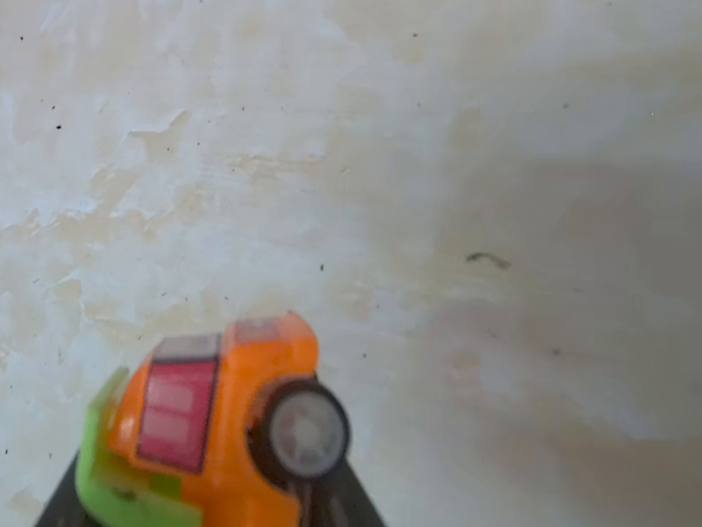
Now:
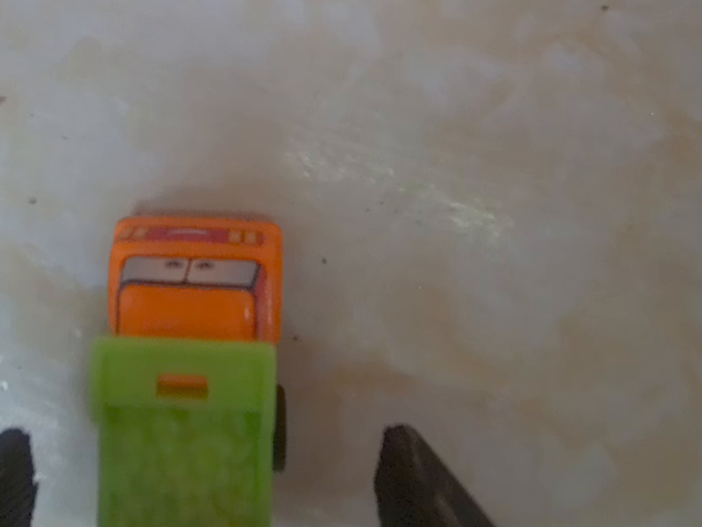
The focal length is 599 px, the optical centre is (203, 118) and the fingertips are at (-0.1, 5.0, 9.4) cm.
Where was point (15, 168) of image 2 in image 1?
[532, 322]
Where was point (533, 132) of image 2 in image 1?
out of view
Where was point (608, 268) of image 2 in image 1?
out of view
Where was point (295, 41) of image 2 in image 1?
out of view
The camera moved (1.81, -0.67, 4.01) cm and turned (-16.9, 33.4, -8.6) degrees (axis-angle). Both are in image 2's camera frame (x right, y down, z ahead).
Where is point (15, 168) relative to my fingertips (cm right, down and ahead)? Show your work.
Match in image 1: (532, 322)
Lens distortion: small
Without the rotation = (532, 322) rotated by (16.9, -33.4, 8.6) degrees = (131, 137)
Disparity in x = 131 - 15 = 116 px
Pixels from centre = 131 - 203 = -72 px
Depth = (focal length × move right - pixels from centre × move ahead) / disparity = (599 × 1.81 - (-72) × 4.01) / 116 = (1084.19 - (-288.72)) / 116 = 1372.91 / 116 = 11.8 cm
Right of the camera = (x - centre x) × depth / focal length = (15 - 203) × 11.8 / 599 = -3.7 cm
Down from the camera = (y - centre y) × depth / focal length = (168 - 118) × 11.8 / 599 = 1.0 cm
From the fingertips = (right, down, depth) - fingertips = (-3.7, 1.0, 11.8) - (-0.1, 5.0, 9.4) = (-3.6, -4.0, 2.4) cm
Would the fingertips close on that exact spot? no
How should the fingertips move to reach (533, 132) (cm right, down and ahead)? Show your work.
Match in image 1: out of view, so can't triangulate
Depth ≈ 10.9 cm
Right of the camera = (x - centre x) × depth / focal length = (533 - 203) × 10.9 / 599 = 6.0 cm
Down from the camera = (y - centre y) × depth / focal length = (132 - 118) × 10.9 / 599 = 0.3 cm
From the fingertips = (right, down, depth) - fingertips = (6.0, 0.3, 10.9) - (-0.1, 5.0, 9.4) = (6.1, -4.7, 1.5) cm
Would the fingertips close on that exact spot? no
